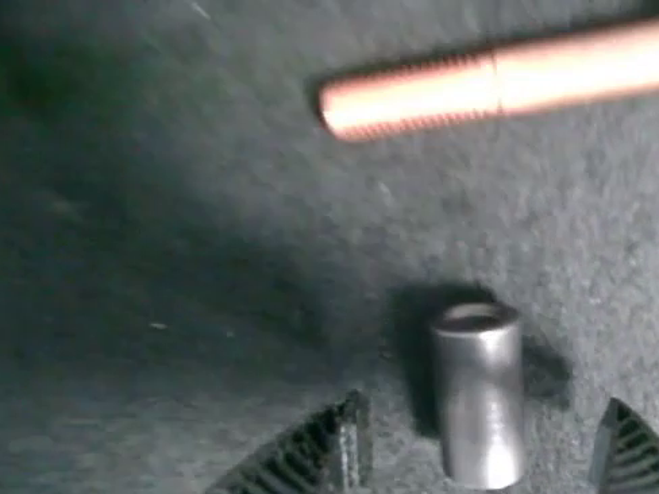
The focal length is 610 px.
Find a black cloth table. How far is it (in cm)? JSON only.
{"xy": [130, 270], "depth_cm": 13.7}
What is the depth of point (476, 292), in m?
0.133
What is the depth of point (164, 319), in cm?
14.0
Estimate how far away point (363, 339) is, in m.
0.138
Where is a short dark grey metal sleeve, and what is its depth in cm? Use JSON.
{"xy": [478, 392], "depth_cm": 12.4}
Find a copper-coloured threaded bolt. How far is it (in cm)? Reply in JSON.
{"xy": [535, 74], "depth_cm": 11.2}
